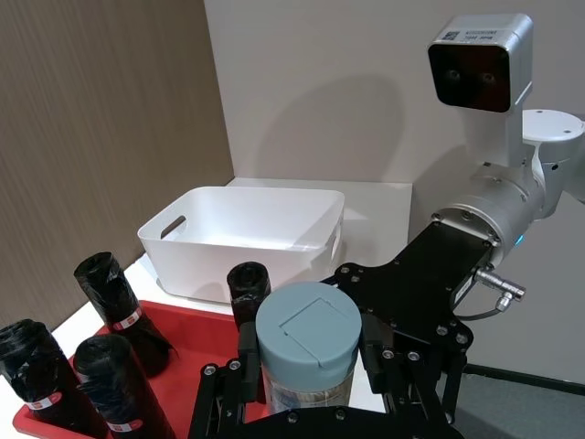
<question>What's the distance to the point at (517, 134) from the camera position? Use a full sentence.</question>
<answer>The camera sees the point at (517, 134) at a depth of 21.7 centimeters.</answer>
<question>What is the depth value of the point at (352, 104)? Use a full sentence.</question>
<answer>The camera is separated from the point at (352, 104) by 85.0 centimeters.</answer>
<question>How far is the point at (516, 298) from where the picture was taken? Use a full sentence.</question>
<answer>Along the camera's viewing axis, the point at (516, 298) is 21.6 centimeters out.</answer>
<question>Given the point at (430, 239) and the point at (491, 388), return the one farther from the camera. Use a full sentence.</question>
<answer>Comparing the point at (430, 239) with the point at (491, 388), the object at greater depth is the point at (491, 388).</answer>
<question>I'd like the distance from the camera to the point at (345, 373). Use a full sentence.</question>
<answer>From the look of it, the point at (345, 373) is 16.6 centimeters from the camera.</answer>
